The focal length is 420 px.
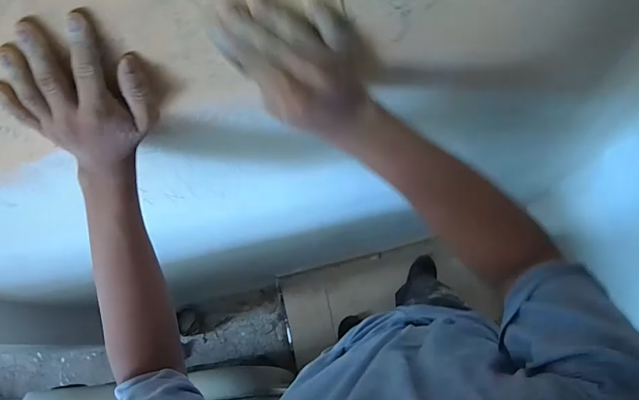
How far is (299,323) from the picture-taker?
1.478 metres

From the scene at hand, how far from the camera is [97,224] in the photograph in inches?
13.52

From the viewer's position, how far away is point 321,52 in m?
0.308

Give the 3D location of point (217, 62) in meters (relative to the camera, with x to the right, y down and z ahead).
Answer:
(-0.077, -0.111, 0.315)

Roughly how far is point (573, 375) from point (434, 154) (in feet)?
0.738

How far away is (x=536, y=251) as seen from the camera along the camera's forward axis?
359 millimetres

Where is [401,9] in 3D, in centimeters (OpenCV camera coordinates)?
(7.3, -15.3, 31.2)

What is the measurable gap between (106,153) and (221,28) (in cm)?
13.9

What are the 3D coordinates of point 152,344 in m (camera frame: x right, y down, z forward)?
(-0.158, 0.139, 0.364)

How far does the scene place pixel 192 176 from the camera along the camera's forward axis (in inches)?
20.02

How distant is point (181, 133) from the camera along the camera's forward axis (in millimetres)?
403

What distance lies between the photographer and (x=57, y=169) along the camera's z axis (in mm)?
382

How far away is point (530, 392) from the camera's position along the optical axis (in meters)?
0.210

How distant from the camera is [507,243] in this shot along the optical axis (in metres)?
0.363
